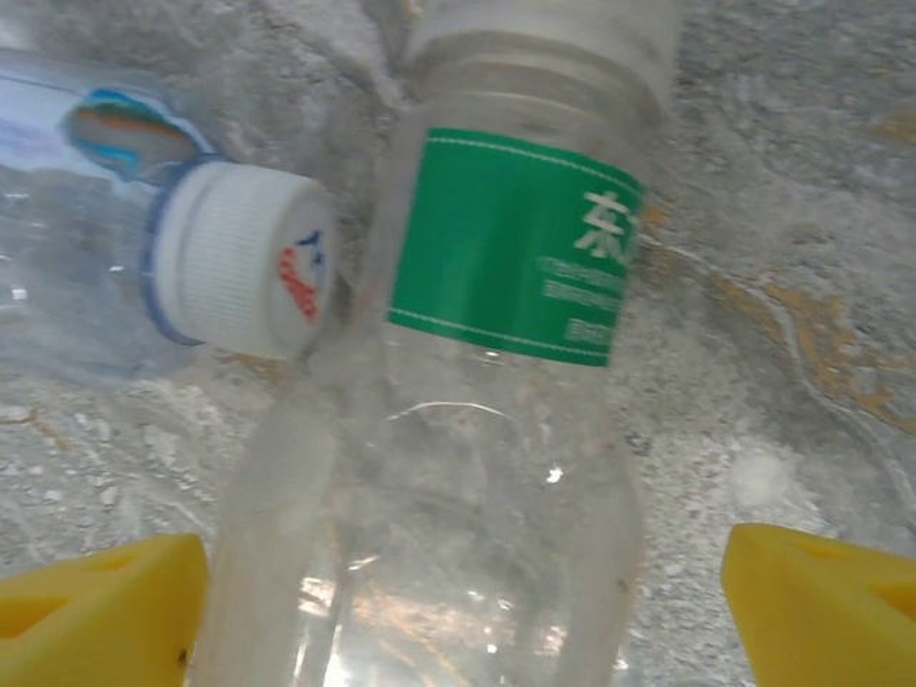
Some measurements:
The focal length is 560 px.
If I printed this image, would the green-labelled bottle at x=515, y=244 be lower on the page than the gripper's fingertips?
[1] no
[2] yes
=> [1] no
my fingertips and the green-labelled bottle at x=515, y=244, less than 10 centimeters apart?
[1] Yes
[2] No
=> [1] Yes
